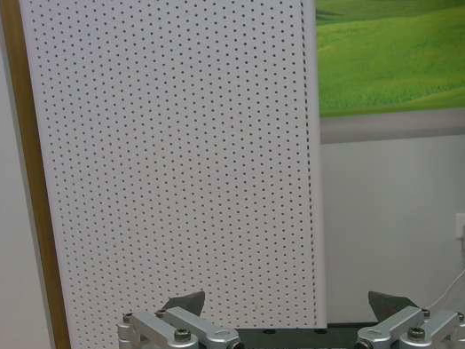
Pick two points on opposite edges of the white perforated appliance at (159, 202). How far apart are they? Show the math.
Actual size ~ 53.6 cm
Edges: (50, 207), (320, 197)
Size in pixels = sqrt((320 - 50)**2 + (207 - 197)**2) = 270 px
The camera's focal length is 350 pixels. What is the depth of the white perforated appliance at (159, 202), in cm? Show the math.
Depth = focal length * actual size / size in pixels = 350 * 53.6 / 270 = 69.5 cm
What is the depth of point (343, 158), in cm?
114.7
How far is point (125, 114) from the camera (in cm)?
65.6
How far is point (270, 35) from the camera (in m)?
0.61
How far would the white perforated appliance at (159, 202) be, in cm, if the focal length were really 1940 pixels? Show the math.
Depth = focal length * actual size / size in pixels = 1940 * 53.6 / 270 = 385.1 cm
